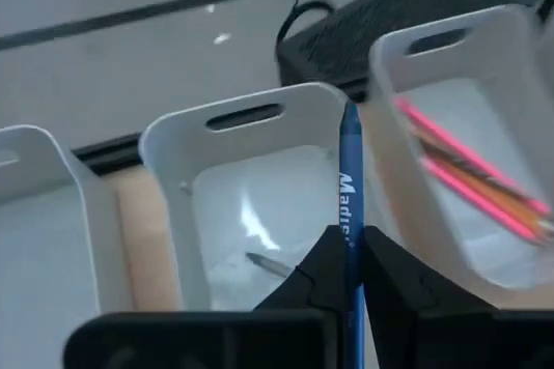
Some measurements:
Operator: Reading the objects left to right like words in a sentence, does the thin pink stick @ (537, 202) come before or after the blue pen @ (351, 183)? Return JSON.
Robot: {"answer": "after"}
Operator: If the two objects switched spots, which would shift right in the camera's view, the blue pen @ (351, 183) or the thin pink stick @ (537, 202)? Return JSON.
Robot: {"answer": "the blue pen"}
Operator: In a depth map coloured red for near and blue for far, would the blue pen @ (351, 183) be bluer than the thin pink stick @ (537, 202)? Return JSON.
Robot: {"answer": "no"}
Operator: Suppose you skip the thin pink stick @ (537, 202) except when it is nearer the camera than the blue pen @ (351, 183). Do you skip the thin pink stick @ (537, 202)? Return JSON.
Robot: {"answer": "yes"}
